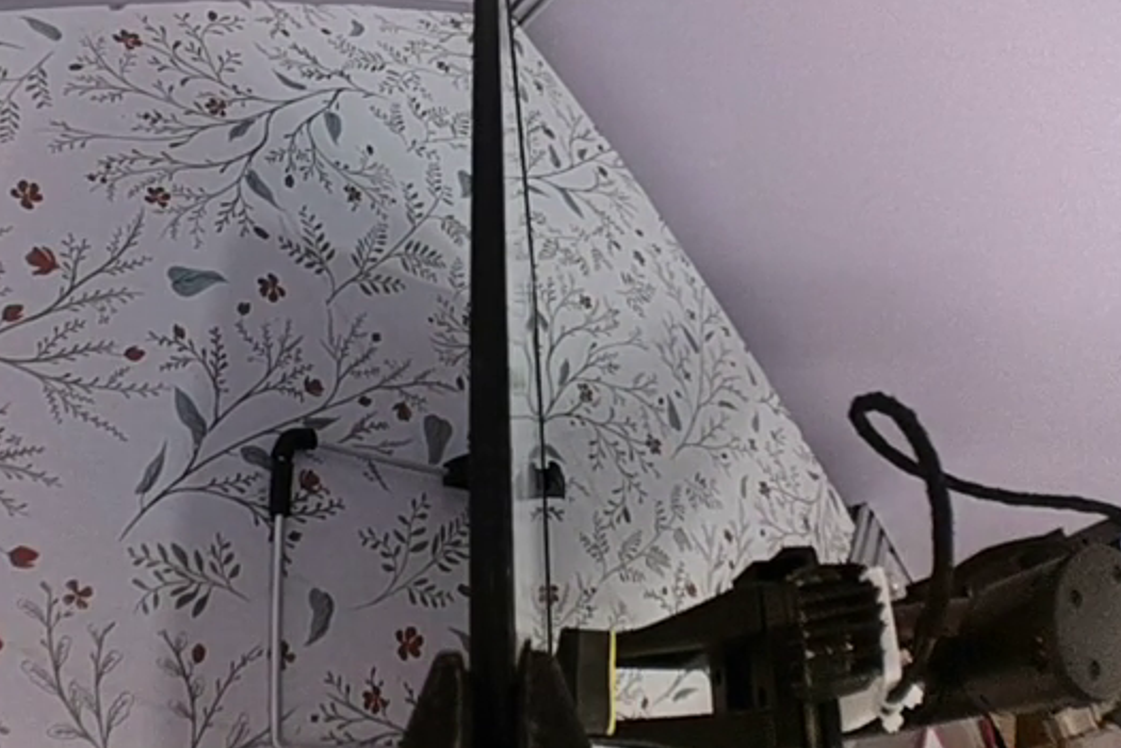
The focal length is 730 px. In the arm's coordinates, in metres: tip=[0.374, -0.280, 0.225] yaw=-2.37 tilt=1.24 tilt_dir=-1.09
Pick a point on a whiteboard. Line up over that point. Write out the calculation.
Whiteboard: pixel (491, 235)
Where the gripper would land: (131, 728)
Error right in the image ≈ -0.010 m, after correcting for the viewing angle (in raw pixels, the point is right of the landing spot)
Error up in the image ≈ 0.071 m
Image right, in the arm's axes = (cos(yaw), sin(yaw)) = (cos(-2.37), sin(-2.37)) = (-0.717, -0.697)
Image up, in the arm's axes = (-sin(yaw), cos(yaw)) = (0.697, -0.717)
Move = error right × image right + error up × image up = -0.010 × (-0.717, -0.697) + 0.071 × (0.697, -0.717) = (0.057, -0.044) m
Target = tip + move = (0.374, -0.280) + (0.057, -0.044) = (0.431, -0.324) m
Distance to move = √(0.057² + (-0.044)²) = 0.072 m
Lined up before the move (within 0.02 m)? 0.072 ≥ 0.02, so no
